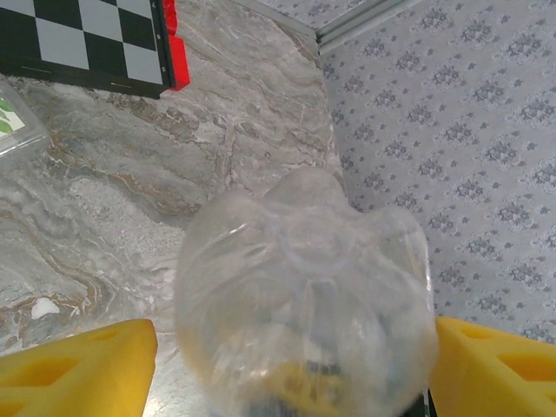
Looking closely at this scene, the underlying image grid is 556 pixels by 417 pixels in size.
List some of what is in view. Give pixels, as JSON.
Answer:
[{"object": "crumpled clear plastic bottle", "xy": [304, 295]}]

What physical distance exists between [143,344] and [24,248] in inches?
11.72

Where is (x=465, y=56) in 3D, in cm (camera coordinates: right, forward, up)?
(34.9, 64.4, 29.0)

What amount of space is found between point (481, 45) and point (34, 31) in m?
0.689

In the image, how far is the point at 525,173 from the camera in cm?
60.7

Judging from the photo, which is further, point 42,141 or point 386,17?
point 386,17

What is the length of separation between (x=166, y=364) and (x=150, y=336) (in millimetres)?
346

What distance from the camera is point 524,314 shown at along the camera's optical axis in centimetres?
63.5

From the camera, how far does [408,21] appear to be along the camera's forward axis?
700 mm

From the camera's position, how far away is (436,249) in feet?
2.365

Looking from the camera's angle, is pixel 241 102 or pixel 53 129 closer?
pixel 53 129

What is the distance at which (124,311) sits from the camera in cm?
36.5

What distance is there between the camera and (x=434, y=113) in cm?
69.2

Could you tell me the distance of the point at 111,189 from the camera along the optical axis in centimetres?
37.3

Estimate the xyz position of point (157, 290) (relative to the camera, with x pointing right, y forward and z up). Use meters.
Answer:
(-0.145, 0.396, -0.095)

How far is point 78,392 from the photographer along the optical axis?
0.199 ft

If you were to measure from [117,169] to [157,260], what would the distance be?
4.45 inches

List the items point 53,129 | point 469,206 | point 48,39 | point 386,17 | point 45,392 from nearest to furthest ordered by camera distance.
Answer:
point 45,392, point 48,39, point 53,129, point 469,206, point 386,17
